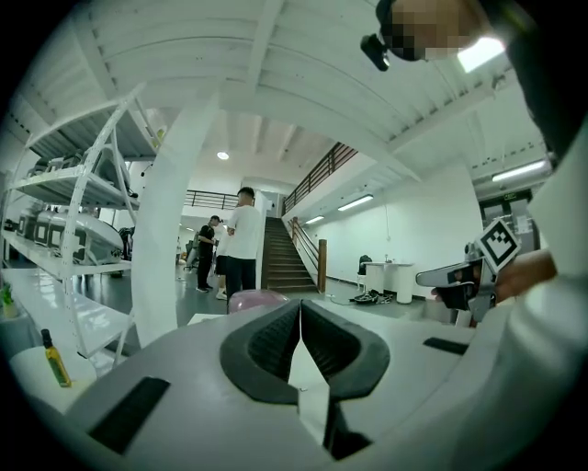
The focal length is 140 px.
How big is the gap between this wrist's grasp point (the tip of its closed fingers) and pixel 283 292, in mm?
3109

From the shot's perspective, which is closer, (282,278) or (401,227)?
(401,227)

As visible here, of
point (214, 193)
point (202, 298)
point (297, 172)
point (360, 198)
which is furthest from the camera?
point (297, 172)

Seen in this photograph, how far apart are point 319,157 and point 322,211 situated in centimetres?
370.8

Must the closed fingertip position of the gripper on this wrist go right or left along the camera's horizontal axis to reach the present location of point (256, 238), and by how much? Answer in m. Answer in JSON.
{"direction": "left", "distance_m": 0.522}

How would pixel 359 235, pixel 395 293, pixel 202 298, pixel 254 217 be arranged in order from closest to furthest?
1. pixel 254 217
2. pixel 202 298
3. pixel 395 293
4. pixel 359 235

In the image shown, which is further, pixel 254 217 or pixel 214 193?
pixel 214 193

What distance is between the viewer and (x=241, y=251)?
5.025 feet

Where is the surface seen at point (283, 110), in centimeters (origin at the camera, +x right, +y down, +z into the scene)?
(-15.3, -132.8, 120.9)

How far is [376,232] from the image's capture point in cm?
327.0

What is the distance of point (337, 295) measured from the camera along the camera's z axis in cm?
282.7

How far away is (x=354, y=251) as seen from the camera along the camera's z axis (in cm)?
391.4

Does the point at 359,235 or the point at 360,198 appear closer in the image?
the point at 360,198

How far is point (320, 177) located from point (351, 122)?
254.9 centimetres

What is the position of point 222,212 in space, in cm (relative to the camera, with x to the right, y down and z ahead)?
(-356.9, -96.3, 610.3)

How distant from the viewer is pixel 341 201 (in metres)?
4.09

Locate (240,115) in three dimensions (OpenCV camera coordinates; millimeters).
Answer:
(-2330, -4792, 4380)

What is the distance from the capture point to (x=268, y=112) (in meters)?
1.20

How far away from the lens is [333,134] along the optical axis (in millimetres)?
1501

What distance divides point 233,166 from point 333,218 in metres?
5.78

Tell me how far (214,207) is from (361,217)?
628.4 cm

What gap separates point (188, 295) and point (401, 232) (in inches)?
180.36

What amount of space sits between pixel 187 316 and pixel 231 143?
24.479 feet

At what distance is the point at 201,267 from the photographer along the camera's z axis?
8.660ft

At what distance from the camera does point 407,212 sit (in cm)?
251.6

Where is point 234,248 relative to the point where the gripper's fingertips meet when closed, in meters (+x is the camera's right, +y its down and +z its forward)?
(-0.738, 0.130, 1.411)

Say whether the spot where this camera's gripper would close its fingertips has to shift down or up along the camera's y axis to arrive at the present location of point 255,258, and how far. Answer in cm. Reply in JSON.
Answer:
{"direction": "down", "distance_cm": 26.4}
